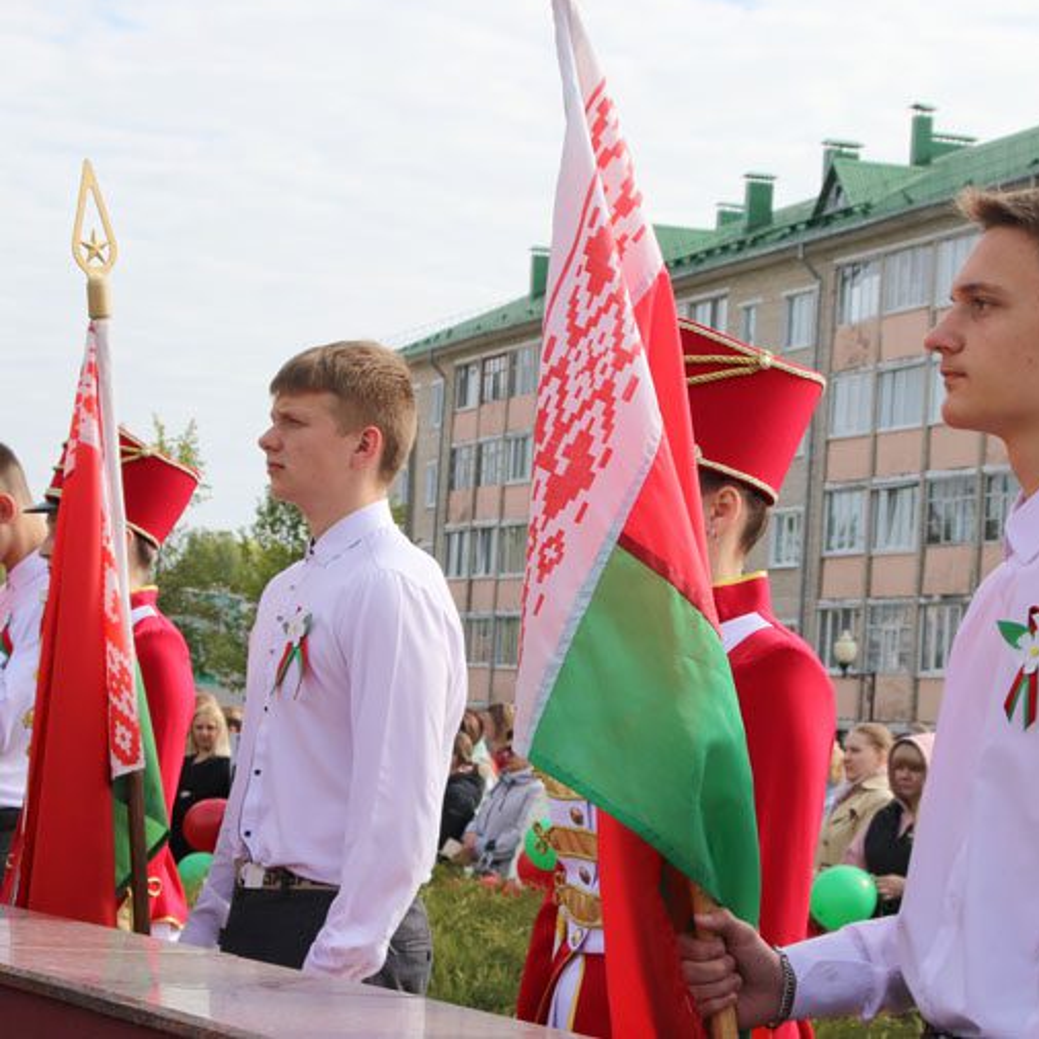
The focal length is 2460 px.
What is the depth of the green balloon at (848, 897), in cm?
1097.7
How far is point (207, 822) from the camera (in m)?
7.379
